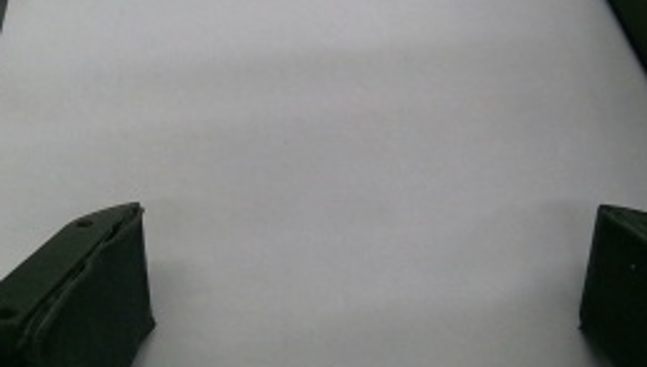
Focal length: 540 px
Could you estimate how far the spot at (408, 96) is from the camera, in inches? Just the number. 6.5
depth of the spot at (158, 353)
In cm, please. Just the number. 12.4
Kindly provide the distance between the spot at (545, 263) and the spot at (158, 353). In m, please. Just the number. 0.099
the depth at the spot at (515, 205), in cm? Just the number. 14.8
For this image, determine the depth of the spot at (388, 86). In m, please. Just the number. 0.168
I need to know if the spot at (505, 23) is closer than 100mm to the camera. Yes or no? no
